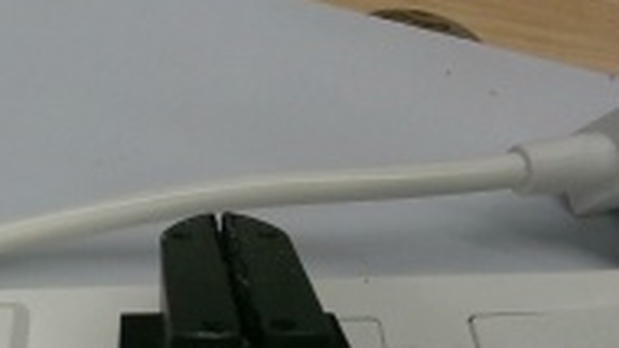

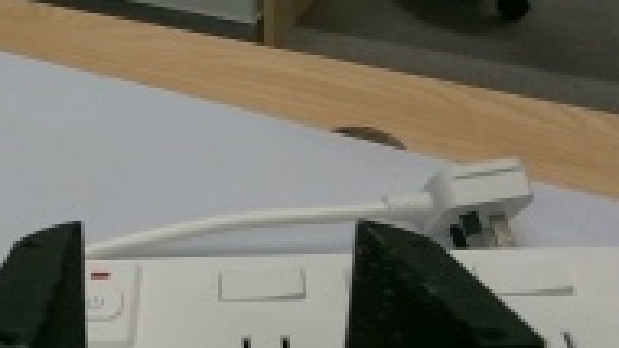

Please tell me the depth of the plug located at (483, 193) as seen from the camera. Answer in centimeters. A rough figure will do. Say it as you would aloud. twenty-eight centimetres
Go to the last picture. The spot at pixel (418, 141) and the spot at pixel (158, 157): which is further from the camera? the spot at pixel (418, 141)
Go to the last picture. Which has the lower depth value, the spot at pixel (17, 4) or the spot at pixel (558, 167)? the spot at pixel (558, 167)
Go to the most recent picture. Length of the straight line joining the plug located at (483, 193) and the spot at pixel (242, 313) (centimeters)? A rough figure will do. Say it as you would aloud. ten centimetres
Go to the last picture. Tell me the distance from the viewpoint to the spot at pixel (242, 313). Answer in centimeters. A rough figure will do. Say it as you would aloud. twenty-four centimetres
